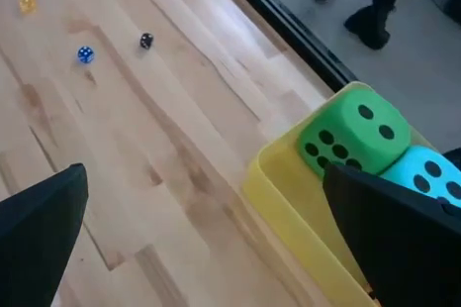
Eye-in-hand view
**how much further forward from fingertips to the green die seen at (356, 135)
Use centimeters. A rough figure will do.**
Around 19 centimeters to go.

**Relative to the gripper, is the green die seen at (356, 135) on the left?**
No

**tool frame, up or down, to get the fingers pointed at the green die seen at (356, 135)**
It's down.

